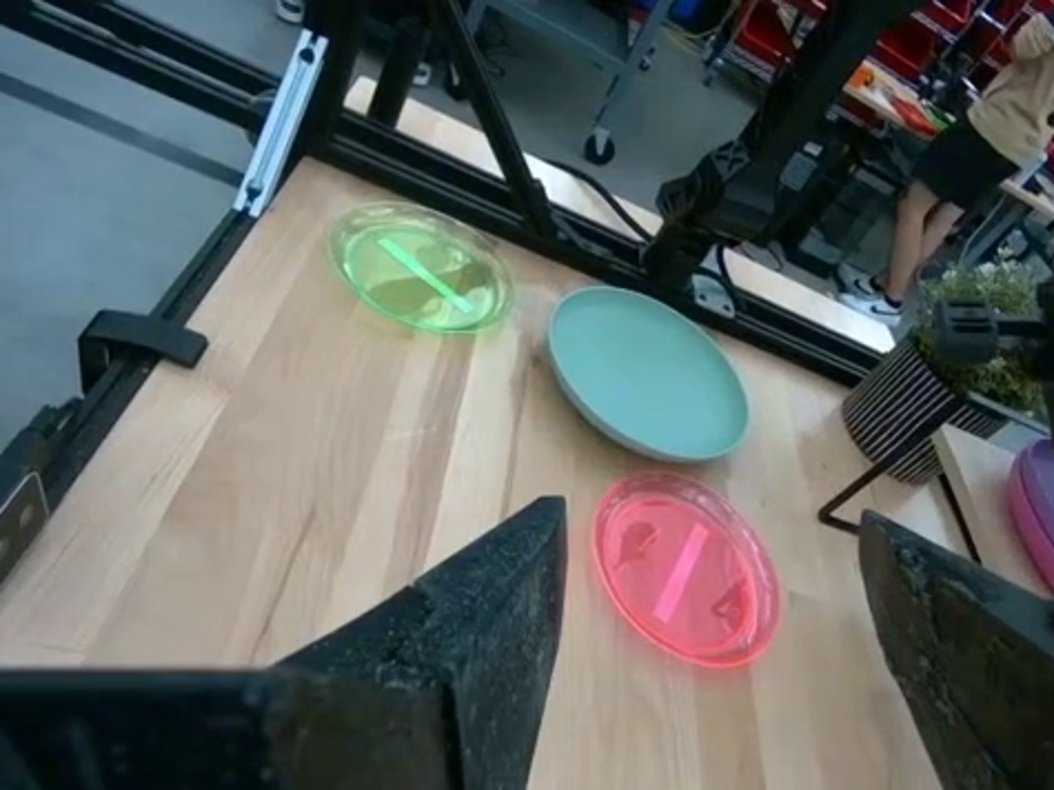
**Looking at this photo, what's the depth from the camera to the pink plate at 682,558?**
533 millimetres

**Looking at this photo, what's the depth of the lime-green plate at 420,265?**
607 millimetres

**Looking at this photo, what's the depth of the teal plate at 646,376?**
643 millimetres

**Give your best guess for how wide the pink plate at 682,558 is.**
158 millimetres

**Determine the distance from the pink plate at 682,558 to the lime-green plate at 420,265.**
324 millimetres

